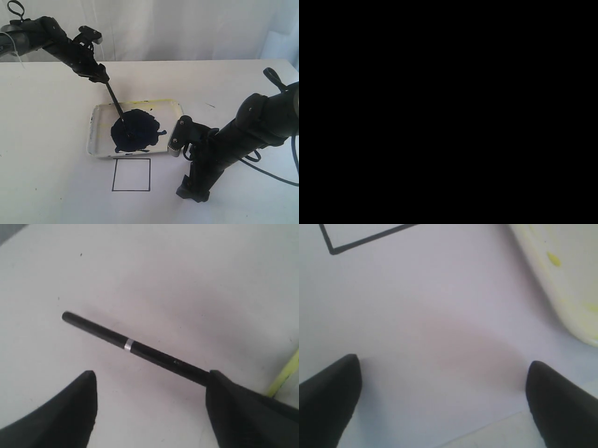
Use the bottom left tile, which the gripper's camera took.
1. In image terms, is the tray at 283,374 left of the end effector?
No
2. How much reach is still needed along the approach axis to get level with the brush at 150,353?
In the pointing direction, the distance still to close between the jaws and the brush at 150,353 is 0.051 meters.
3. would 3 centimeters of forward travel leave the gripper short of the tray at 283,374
Yes
